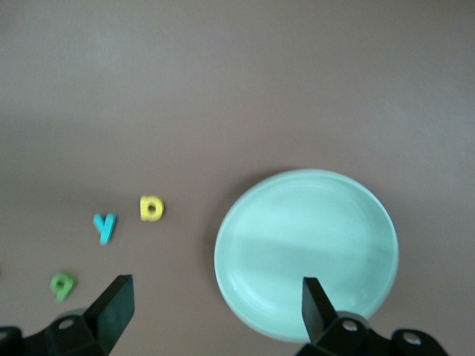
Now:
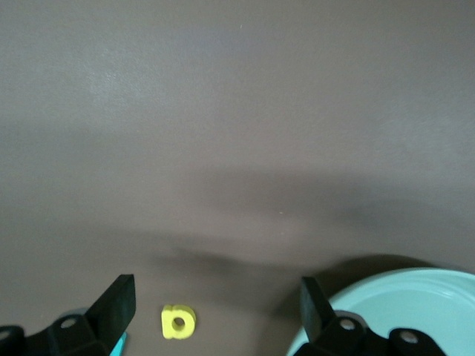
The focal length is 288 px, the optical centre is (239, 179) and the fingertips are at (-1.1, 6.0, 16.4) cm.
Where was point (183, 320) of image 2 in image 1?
[154, 207]
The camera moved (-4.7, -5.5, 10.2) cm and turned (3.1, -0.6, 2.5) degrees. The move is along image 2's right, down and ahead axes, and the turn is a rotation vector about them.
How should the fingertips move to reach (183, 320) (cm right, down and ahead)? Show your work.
Match in image 1: (154, 207)
Lens distortion: small
With the camera's turn undone = (154, 207) rotated by (-3.1, 0.6, -2.5) degrees = (158, 226)
Disparity in y = 226 − 320 = -94 px
Pixels from centre = 226 − 179 = 47 px
Depth = (focal length × move down − pixels from centre × move ahead) ÷ disparity = (288 × (-5.5) − 47 × 10.2) ÷ (-94) = (-1584 − 479.4) ÷ (-94) = -2063.4 ÷ (-94) = 22.0 cm
Right of the camera = (x − centre x) × depth ÷ focal length = (183 − 239) × 22.0 ÷ 288 = -4.3 cm
Down from the camera = (y − centre y) × depth ÷ focal length = (320 − 179) × 22.0 ÷ 288 = 10.8 cm
From the fingertips = (right, down, depth) − fingertips = (-4.3, 10.8, 22.0) − (-1.1, 6.0, 16.4) = (-3.2, 4.8, 5.6) cm
Between the fingers? no
